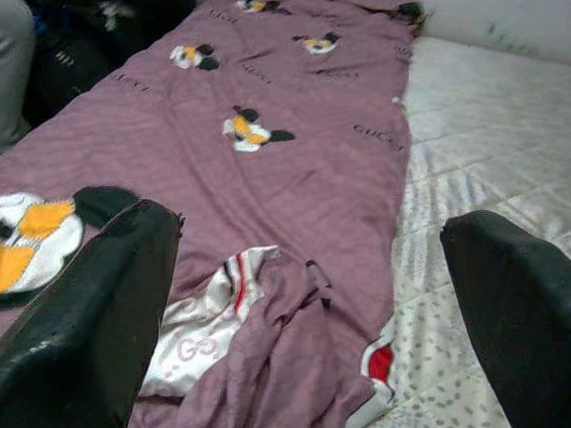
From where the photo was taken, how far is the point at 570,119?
3.122 feet

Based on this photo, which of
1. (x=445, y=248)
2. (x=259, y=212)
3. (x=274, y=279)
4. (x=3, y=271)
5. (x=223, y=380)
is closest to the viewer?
(x=445, y=248)

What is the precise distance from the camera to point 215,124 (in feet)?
2.378

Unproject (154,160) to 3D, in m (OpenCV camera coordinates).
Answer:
(-0.208, -0.086, 0.637)

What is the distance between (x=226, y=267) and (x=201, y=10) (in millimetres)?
952

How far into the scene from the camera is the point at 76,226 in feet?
1.705

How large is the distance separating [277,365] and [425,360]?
199mm

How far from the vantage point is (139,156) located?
64.0 centimetres

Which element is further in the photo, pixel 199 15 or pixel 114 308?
pixel 199 15

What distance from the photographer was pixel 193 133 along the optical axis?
2.285 ft

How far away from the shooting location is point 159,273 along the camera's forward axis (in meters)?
0.086

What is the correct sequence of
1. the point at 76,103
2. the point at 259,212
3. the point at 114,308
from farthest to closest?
the point at 76,103
the point at 259,212
the point at 114,308

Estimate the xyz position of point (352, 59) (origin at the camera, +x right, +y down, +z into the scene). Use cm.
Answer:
(16.4, -37.6, 97.6)

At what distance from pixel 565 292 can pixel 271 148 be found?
0.645 meters

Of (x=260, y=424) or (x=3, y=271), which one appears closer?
(x=260, y=424)

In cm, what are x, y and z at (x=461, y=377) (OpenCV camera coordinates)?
(19.5, 18.1, 45.0)

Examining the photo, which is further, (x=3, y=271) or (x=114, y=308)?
(x=3, y=271)

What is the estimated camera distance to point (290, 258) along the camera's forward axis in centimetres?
43.2

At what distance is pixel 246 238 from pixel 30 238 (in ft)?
0.886

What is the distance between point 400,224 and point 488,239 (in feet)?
1.817

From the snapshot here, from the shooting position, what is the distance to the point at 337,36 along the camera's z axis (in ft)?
3.503

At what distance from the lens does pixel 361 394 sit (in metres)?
0.386

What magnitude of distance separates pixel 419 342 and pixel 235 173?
0.351m
